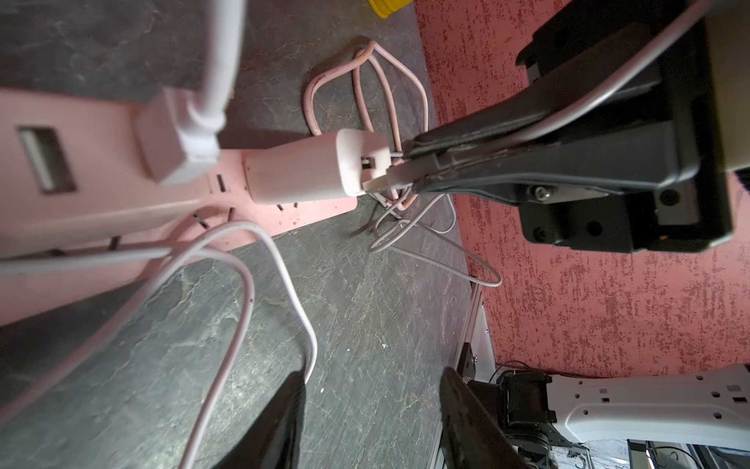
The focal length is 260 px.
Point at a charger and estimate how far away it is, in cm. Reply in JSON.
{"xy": [308, 172], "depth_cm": 11.1}
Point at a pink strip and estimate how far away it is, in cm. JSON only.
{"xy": [291, 215], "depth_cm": 15.6}
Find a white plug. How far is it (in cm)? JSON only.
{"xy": [375, 185], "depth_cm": 11.2}
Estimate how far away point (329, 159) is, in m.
0.10
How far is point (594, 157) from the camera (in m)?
0.09
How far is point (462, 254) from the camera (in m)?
0.60
